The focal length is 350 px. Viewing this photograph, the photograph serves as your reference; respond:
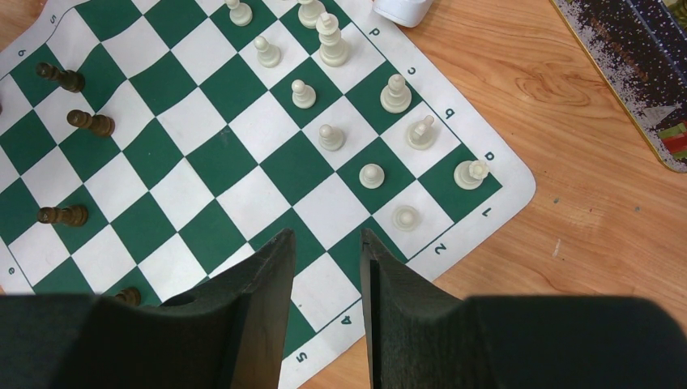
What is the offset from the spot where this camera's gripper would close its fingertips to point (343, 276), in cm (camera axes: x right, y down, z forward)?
(0.8, 3.4, 7.3)

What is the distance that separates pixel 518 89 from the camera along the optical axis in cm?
22.2

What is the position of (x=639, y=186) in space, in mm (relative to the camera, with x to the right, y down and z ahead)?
(181, -3, 209)

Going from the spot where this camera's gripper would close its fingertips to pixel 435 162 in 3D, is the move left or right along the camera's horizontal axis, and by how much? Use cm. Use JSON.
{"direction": "right", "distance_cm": 6.6}

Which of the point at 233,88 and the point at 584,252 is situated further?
the point at 233,88

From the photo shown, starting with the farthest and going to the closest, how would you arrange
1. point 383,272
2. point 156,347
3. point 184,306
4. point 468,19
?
point 468,19 → point 383,272 → point 184,306 → point 156,347

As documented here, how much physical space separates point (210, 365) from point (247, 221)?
0.595 ft

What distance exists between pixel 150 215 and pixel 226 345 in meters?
0.213

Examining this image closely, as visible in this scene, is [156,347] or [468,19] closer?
[156,347]

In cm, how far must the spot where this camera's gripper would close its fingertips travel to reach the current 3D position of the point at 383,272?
5.8

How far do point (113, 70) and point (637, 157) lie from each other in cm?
35.8

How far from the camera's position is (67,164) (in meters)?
0.254

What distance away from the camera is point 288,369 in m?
0.221

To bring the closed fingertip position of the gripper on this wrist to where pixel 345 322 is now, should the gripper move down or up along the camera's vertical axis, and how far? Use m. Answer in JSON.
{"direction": "down", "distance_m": 0.063}

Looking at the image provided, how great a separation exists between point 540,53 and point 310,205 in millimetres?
178

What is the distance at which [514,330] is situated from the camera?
0.032 metres

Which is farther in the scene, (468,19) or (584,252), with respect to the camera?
(468,19)

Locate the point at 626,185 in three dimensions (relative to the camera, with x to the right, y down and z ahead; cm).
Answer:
(17.4, -0.4, 20.9)

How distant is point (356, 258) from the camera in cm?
22.3

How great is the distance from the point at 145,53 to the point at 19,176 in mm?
132

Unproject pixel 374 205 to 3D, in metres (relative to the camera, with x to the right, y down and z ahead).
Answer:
(0.022, 0.008, 0.224)

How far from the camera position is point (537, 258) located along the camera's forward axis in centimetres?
21.1

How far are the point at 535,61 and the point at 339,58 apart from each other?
0.127 meters

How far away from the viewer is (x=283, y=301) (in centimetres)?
11.8

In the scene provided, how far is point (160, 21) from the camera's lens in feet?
0.839

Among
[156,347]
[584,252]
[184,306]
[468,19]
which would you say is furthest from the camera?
[468,19]

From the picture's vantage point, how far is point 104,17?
0.858ft
